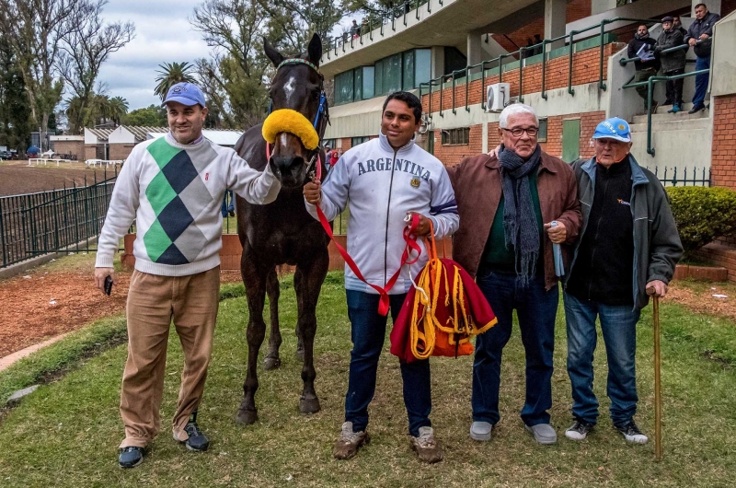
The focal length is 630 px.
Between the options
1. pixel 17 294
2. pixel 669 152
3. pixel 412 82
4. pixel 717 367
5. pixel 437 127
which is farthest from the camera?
pixel 412 82

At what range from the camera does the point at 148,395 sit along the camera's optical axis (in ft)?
12.7

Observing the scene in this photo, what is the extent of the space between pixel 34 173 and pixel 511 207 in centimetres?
3371

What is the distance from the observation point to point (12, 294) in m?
9.05

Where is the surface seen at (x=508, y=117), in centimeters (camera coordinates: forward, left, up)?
(387, -86, 77)

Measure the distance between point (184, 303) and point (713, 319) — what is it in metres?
5.84

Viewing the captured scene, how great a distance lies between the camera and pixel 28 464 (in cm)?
382

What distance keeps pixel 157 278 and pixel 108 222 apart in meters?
0.44

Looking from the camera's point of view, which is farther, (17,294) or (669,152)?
(669,152)

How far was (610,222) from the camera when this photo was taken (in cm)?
396

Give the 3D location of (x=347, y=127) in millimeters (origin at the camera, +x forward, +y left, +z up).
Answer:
(35281, 1157, 6508)

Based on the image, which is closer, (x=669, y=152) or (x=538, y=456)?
(x=538, y=456)

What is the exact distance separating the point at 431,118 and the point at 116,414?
22204 millimetres

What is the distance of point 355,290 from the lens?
12.3ft

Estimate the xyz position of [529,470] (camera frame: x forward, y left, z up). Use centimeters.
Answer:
(374, -96, -134)

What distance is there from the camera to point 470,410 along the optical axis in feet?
15.4

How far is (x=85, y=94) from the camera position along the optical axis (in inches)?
2368

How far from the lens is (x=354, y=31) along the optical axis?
35.1 m

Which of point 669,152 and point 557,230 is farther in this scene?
point 669,152

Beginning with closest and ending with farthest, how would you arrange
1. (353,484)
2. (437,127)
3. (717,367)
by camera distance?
(353,484) → (717,367) → (437,127)

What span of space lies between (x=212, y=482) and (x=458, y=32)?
2525 cm

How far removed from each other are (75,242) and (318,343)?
8782 mm

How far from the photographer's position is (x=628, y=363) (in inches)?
159
